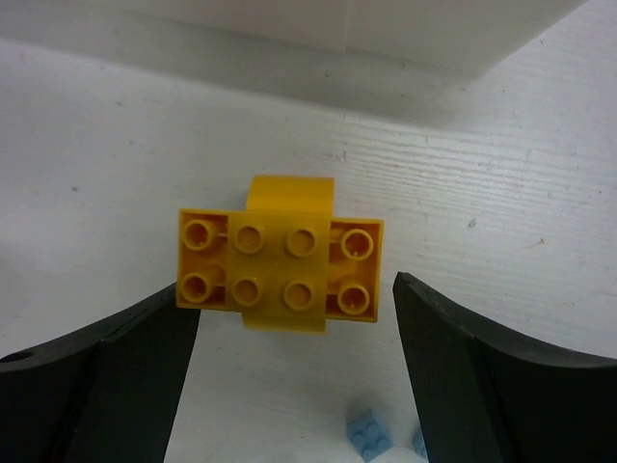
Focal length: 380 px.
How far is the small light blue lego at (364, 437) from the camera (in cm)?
16.9
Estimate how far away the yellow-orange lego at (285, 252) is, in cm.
11.2
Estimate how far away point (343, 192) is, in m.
0.181
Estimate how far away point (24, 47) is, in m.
0.192
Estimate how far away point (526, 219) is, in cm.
17.6
